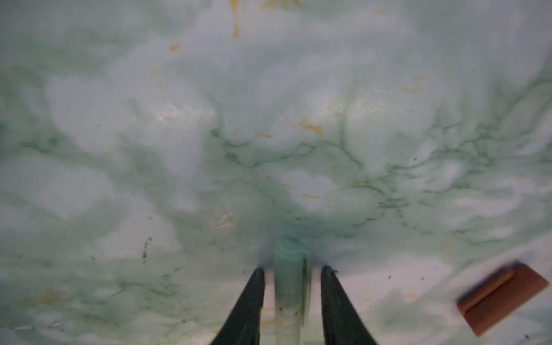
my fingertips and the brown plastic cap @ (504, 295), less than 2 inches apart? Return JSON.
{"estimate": false}
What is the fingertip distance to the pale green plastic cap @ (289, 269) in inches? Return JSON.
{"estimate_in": 0.5}
